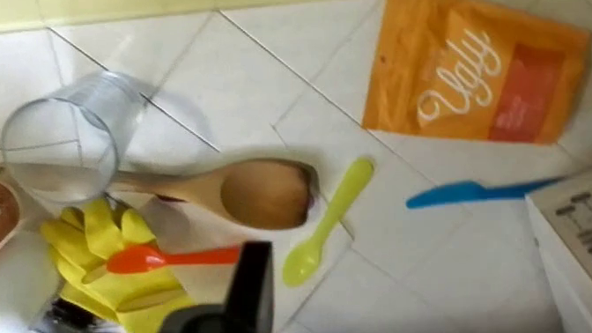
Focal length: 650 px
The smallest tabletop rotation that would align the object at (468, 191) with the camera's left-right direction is 8°.
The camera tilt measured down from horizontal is 67°.
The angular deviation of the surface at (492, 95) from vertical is 79°.
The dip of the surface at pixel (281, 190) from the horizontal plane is 23°.
